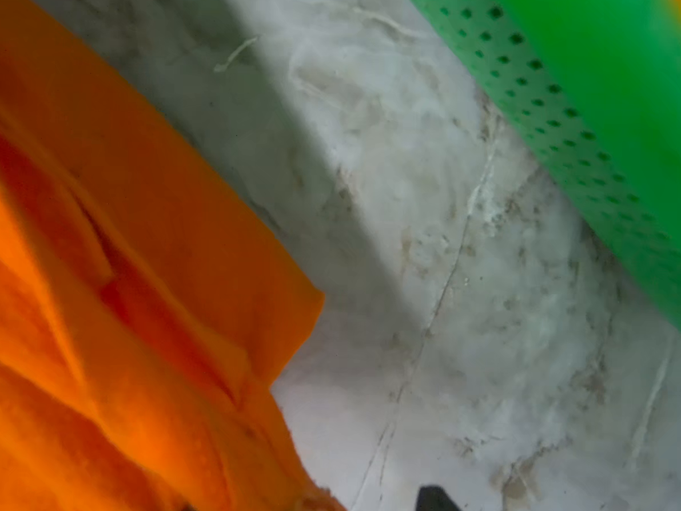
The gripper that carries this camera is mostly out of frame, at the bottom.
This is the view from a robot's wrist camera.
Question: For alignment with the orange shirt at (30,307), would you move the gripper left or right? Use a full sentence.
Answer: Relative to the gripper, the orange shirt at (30,307) is on the left.

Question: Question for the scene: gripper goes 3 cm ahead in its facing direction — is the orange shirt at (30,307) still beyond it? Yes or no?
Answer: No

